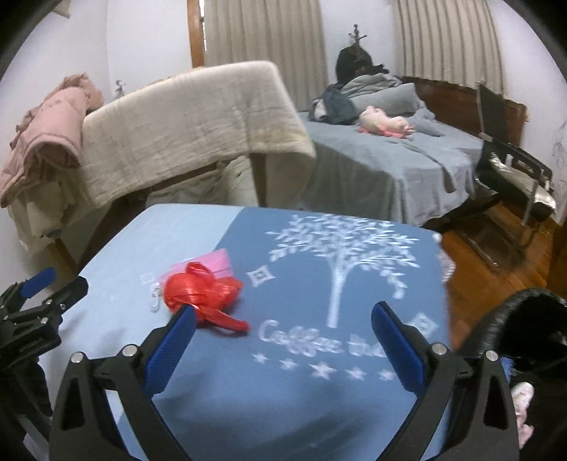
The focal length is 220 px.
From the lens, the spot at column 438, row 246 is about 27.5 cm away.
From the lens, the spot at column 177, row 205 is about 42.8 cm away.
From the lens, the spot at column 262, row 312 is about 21.5 cm away.
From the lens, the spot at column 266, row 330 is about 19.9 cm away.
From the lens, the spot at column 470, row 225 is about 104.5 cm away.
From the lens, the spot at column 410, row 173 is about 66.2 cm away.
